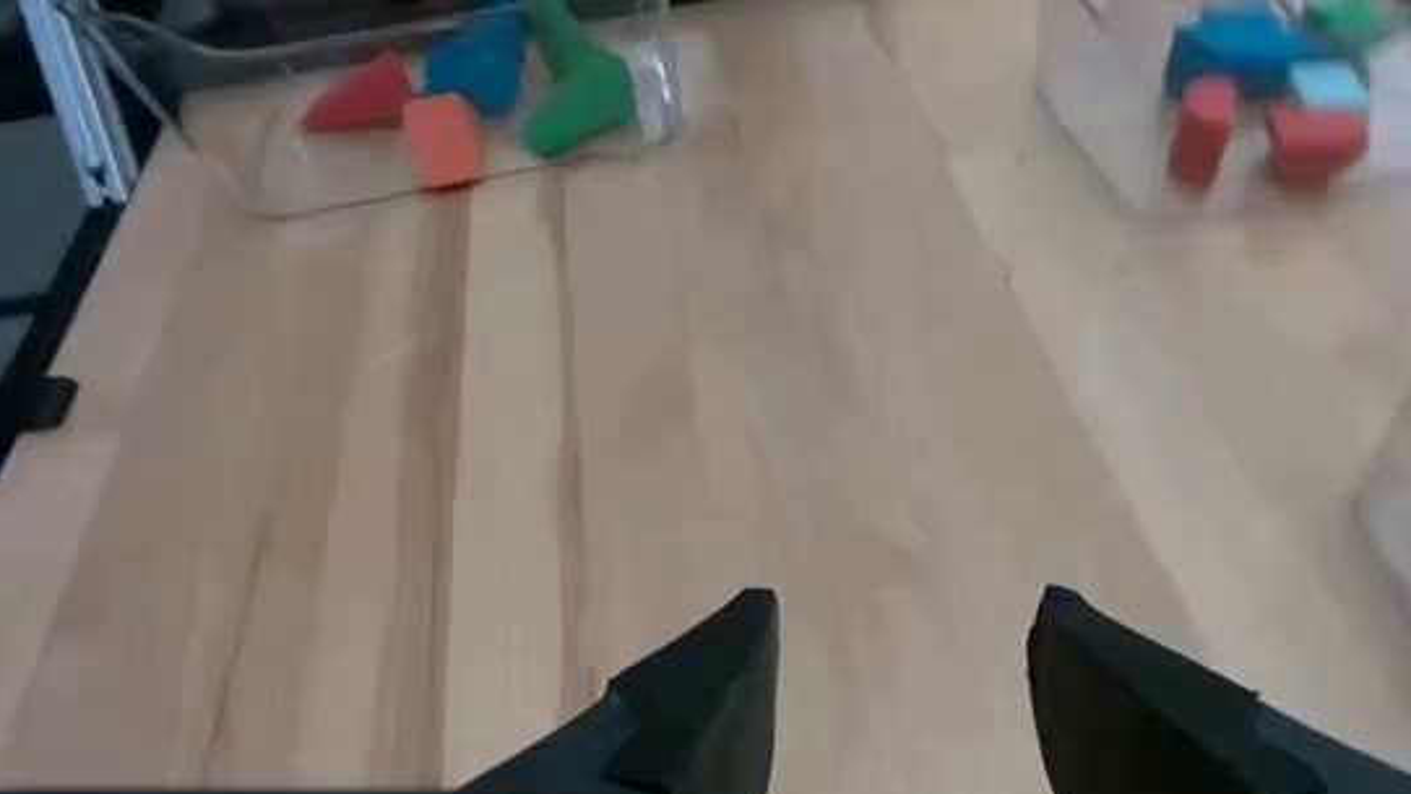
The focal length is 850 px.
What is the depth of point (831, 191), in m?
0.409
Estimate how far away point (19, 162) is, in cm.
47.0
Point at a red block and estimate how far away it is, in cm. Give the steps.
Position in the image: (363, 105)
Edge pixels: (328, 132), (406, 76)
Size in pixels = √((406 − 328)² + (132 − 76)²) = 96 px
True size ≈ 4.9 cm
Depth = focal length × true size / size in pixels = 850 × 4.9 / 96 = 43.4 cm
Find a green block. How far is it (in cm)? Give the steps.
Position in the image: (587, 108)
Edge pixels: (527, 122), (629, 76)
Size in pixels = √((629 − 527)² + (122 − 76)²) = 112 px
True size ≈ 5.8 cm
Depth = focal length × true size / size in pixels = 850 × 5.8 / 112 = 44.0 cm
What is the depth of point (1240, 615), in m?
0.264
